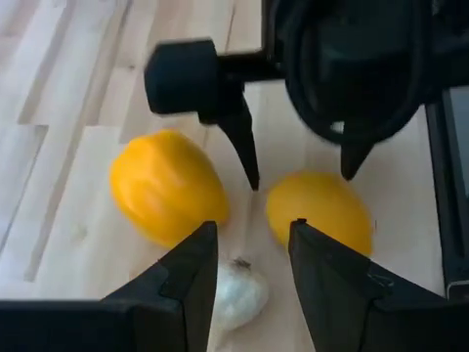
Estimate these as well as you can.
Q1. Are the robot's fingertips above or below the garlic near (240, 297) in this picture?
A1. Above

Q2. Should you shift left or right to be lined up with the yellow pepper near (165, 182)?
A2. Left

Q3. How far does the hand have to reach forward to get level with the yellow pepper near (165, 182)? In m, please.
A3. Approx. 0.092 m

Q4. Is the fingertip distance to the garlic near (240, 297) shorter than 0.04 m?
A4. No

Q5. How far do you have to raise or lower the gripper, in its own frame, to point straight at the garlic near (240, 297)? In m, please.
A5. 0.080 m down

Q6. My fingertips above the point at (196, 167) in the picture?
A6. No

